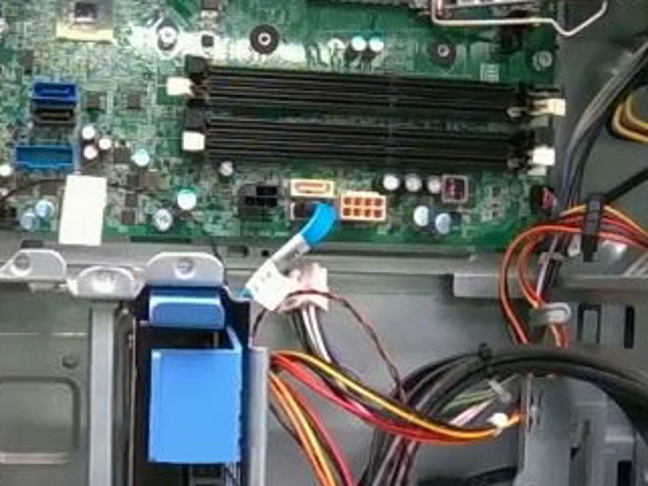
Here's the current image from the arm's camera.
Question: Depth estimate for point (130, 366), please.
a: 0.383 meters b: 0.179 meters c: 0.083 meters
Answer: b

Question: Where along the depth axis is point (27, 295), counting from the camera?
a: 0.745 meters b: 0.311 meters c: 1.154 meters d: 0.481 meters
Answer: b

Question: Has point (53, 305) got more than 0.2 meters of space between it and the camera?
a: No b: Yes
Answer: b

